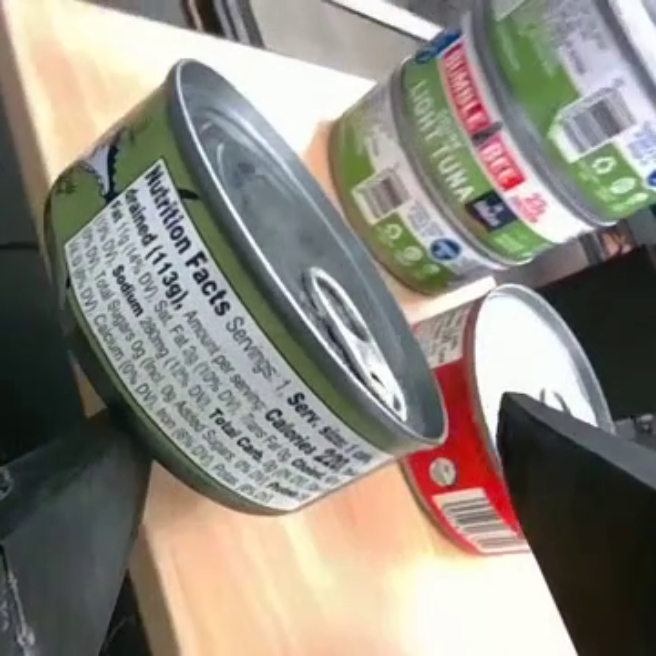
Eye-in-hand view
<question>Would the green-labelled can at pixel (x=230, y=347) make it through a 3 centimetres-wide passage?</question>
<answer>no</answer>
